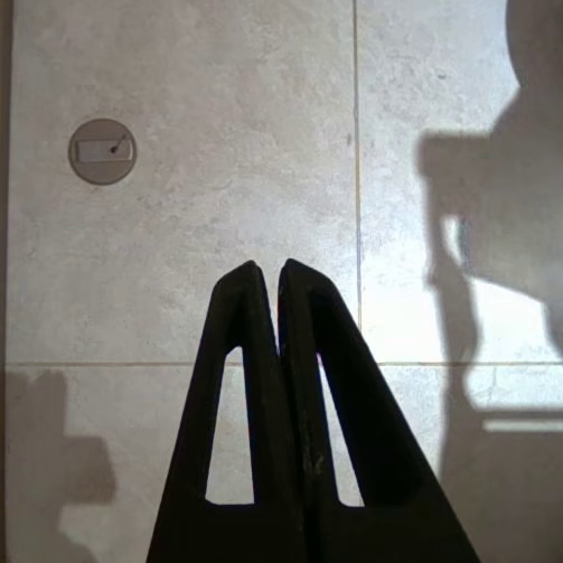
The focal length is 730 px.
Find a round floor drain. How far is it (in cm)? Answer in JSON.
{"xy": [103, 144], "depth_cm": 63.0}
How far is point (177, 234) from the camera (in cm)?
62.6
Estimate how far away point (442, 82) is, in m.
0.635
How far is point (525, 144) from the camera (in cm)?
63.1
